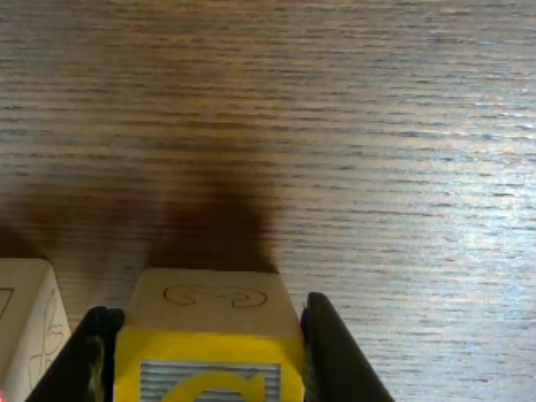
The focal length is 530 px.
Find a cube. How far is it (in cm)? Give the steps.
Pixel: (207, 383)
Endpoints: (117, 354), (302, 354)
Span in pixels = 302 - 117 = 185 px
Actual span: about 2.9 cm
Depth = focal length * actual span / span in pixels = 530 * 2.9 / 185 = 8.3 cm
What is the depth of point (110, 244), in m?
0.11
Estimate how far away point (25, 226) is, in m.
0.11
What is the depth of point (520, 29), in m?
0.08
